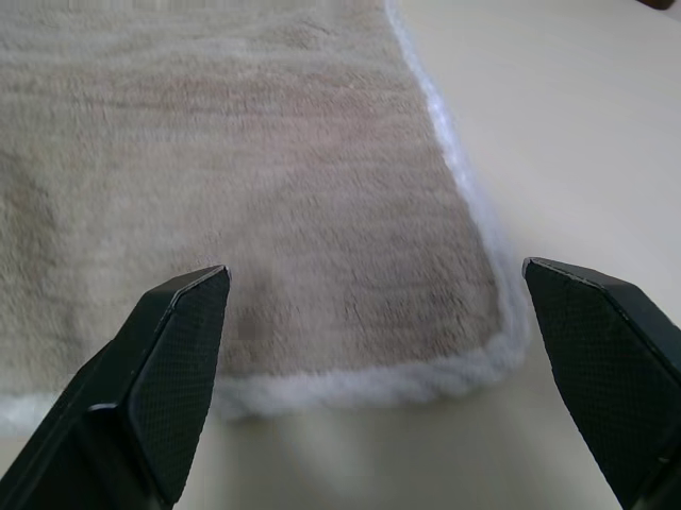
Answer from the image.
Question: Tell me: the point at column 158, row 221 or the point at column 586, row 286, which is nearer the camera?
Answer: The point at column 586, row 286

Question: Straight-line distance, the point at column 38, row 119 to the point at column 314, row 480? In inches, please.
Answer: About 5.8 in

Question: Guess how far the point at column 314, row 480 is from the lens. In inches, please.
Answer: About 3.8 in

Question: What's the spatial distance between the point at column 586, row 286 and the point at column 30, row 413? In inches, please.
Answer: About 4.7 in

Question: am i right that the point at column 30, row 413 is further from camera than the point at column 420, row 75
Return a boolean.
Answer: False

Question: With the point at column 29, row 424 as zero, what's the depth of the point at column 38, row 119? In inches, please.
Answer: About 2.0 in

